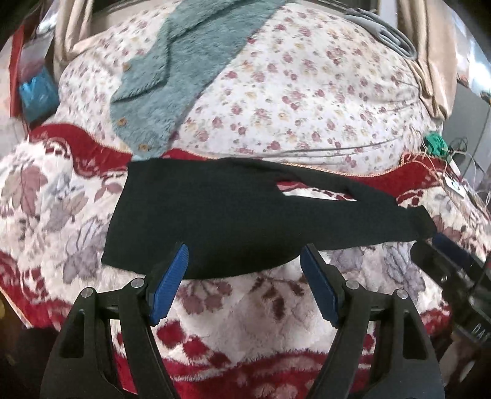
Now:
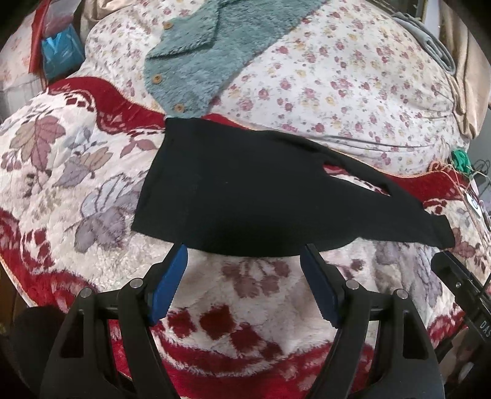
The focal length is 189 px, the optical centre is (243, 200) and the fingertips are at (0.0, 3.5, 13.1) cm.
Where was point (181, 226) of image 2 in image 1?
[144, 258]
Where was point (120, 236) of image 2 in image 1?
[94, 269]
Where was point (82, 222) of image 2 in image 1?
[67, 260]
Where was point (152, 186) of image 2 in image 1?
[117, 226]
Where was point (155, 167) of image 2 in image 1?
[118, 210]
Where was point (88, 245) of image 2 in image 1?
[73, 277]
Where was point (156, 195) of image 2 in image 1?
[120, 234]
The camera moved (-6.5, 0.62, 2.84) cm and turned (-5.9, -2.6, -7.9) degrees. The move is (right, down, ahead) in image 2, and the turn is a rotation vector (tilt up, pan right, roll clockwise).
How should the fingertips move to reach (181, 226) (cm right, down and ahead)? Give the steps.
Match in image 1: (144, 258)
Lens distortion: too large to triangulate
Estimated depth: about 18.7 cm
Right of the camera: about -6.3 cm
Down from the camera: about 2.6 cm
Offset = (right, down, depth) - fingertips = (-6.3, 2.6, 18.7) - (0.0, 3.5, 13.1) = (-6.3, -0.9, 5.6) cm
Between the fingers? no
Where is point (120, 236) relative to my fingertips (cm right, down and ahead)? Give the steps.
Match in image 1: (94, 269)
Lens distortion: too large to triangulate
Estimated depth: about 16.3 cm
Right of the camera: about -12.7 cm
Down from the camera: about 3.7 cm
Offset = (right, down, depth) - fingertips = (-12.7, 3.7, 16.3) - (0.0, 3.5, 13.1) = (-12.7, 0.2, 3.2) cm
Between the fingers? no
